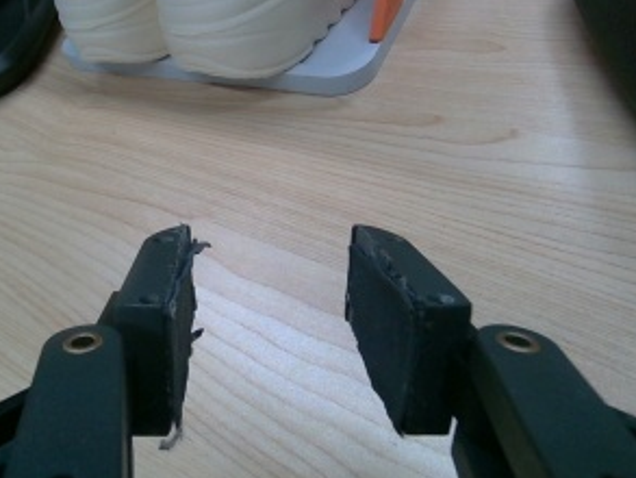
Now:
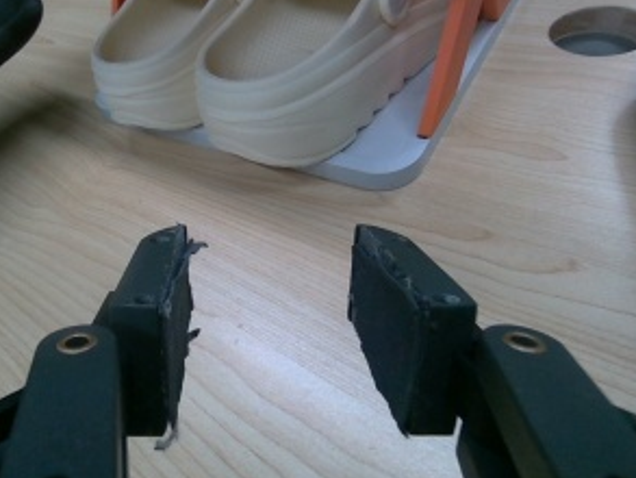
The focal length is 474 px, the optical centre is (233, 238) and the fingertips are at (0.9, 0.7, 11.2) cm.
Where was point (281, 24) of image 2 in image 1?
out of view
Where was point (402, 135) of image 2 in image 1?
[355, 43]
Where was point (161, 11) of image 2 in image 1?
out of view
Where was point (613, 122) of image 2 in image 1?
[544, 14]
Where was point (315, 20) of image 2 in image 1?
out of view
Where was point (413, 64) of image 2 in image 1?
out of view
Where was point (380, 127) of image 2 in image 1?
[335, 38]
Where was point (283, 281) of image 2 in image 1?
[252, 180]
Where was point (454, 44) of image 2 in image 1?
out of view
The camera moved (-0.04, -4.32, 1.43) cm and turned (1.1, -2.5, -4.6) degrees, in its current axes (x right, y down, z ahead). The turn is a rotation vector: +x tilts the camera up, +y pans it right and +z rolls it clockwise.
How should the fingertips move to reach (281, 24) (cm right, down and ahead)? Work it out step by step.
In image 1: out of view, so can't triangulate
Depth by eye ≈ 27.1 cm
Right of the camera = (x - centre x) · depth / focal length = (281 - 233) · 27.1 / 474 = 2.7 cm
Down from the camera = (y - centre y) · depth / focal length = (24 - 238) · 27.1 / 474 = -12.2 cm
From the fingertips = (right, down, depth) - fingertips = (2.7, -12.2, 27.1) - (0.9, 0.7, 11.2) = (1.8, -12.9, 15.9) cm
Is that point where the fingertips would close? no
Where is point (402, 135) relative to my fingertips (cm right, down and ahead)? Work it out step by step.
In image 1: (355, 43)
Lens distortion: small
With the camera's turn undone = (355, 43) rotated by (-1.1, 2.5, 4.6) degrees = (391, 62)
Parallax in y = 62 - 135 = -73 px
Pixels from centre = 62 - 238 = -176 px
Depth = (focal length · move down - pixels from centre · move ahead) / parallax = (474 · (-4.32) - (-176) · 1.43) / (-73) = (-2047.68 - (-251.68)) / (-73) = -1796 / (-73) = 24.6 cm
Right of the camera = (x - centre x) · depth / focal length = (402 - 233) · 24.6 / 474 = 8.8 cm
Down from the camera = (y - centre y) · depth / focal length = (135 - 238) · 24.6 / 474 = -5.3 cm
From the fingertips = (right, down, depth) - fingertips = (8.8, -5.3, 24.6) - (0.9, 0.7, 11.2) = (7.9, -6.0, 13.4) cm
Is that point where the fingertips would close? no
